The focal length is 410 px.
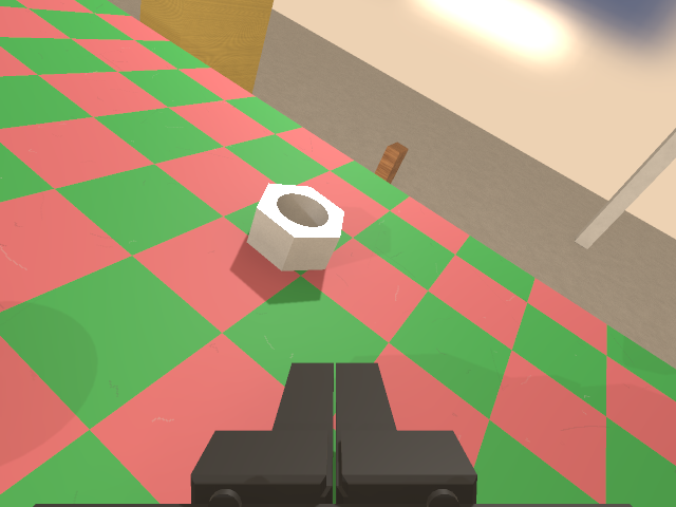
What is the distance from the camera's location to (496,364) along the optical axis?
186 millimetres

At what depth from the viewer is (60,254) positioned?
0.147 m

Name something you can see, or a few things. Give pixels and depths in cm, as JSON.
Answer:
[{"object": "nut", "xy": [293, 238], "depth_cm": 17.0}]

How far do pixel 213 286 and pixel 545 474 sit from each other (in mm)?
144

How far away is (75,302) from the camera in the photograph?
13.5cm

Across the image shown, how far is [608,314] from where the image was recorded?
2197mm

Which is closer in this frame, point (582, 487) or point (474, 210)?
point (582, 487)

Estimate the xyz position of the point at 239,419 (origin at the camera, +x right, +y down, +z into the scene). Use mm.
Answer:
(-30, 51, 126)

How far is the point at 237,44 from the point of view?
1.990 metres

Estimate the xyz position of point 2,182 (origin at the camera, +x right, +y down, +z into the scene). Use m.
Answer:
(-0.134, -0.028, 0.163)

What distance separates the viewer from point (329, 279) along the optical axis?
189 mm

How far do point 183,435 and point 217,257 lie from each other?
0.252ft

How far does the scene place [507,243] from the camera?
2.400 meters

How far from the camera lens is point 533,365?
0.195 m

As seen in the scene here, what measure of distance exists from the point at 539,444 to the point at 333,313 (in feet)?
0.315

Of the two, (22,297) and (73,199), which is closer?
(22,297)

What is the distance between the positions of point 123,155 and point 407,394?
6.88 inches

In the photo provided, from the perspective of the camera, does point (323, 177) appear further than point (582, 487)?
Yes
